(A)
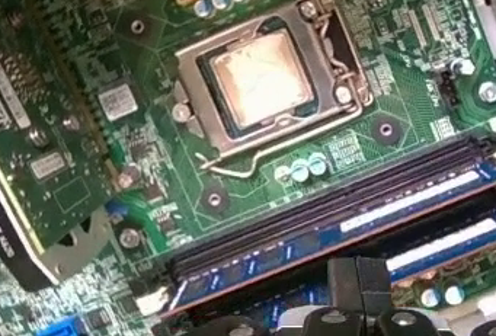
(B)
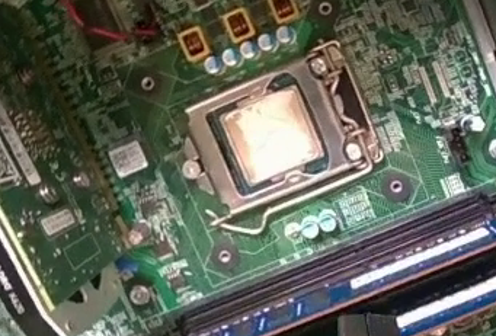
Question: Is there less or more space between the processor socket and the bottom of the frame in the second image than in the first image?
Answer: Less

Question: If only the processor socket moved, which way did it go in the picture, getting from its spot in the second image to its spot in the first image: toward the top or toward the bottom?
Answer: Toward the top

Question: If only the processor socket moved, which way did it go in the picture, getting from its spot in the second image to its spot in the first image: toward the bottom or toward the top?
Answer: Toward the top

